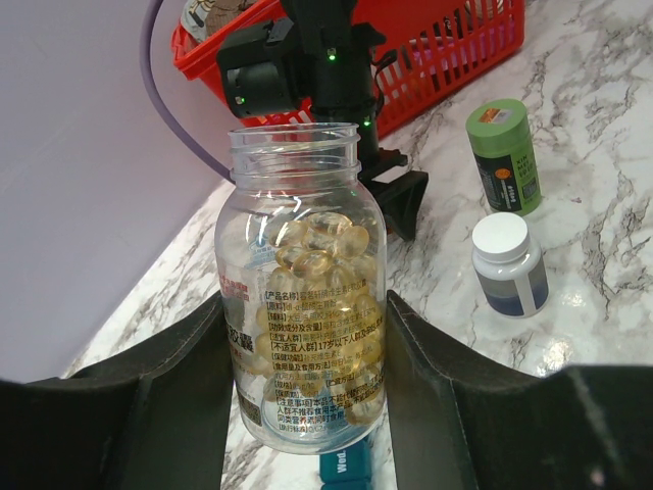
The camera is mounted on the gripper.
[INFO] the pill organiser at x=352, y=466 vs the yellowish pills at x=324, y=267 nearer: the yellowish pills
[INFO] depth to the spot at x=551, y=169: 41.2 cm
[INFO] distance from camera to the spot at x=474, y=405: 5.1 cm
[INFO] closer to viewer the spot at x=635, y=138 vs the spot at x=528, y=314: the spot at x=528, y=314
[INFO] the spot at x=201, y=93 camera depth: 71.7 cm
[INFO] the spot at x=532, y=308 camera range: 32.1 cm
